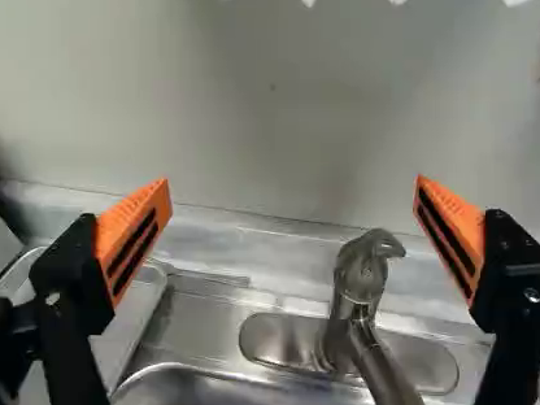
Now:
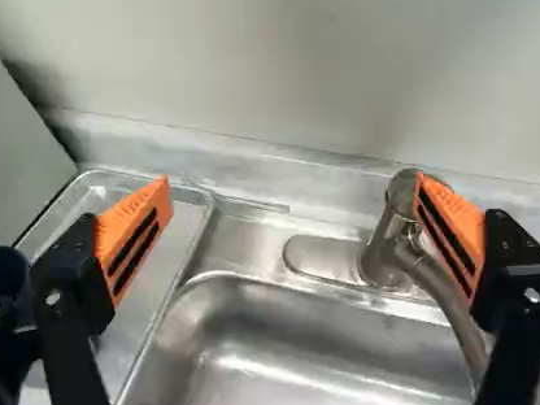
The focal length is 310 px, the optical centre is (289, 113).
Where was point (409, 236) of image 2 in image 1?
[361, 320]
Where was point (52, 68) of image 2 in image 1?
[0, 140]
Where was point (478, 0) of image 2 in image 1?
[405, 74]
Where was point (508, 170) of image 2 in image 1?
hidden
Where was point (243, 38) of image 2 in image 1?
[188, 110]
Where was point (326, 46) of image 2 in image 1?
[269, 117]
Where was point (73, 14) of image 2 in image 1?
[20, 90]
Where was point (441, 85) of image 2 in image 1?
[386, 151]
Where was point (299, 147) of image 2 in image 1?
[255, 214]
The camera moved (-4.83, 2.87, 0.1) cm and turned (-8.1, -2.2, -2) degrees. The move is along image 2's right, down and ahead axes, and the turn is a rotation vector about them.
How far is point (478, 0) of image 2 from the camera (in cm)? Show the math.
Match in image 1: (405, 74)
Lens distortion: small
Without the rotation = (405, 74) rotated by (8.1, 2.2, 2) degrees = (424, 32)
Shift in x = 424 - 478 = -54 px
Pixels from centre = 424 - 289 = 135 px
Depth = (focal length * move right - pixels from centre * move ahead) / shift = (310 * (-4.83) - 135 * 0.1) / (-54) = (-1497.3 - 13.5) / (-54) = -1510.8 / (-54) = 28.0 cm
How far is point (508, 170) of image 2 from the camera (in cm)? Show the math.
Match in image 1: hidden, so can't triangulate
Estimated depth: about 39.6 cm
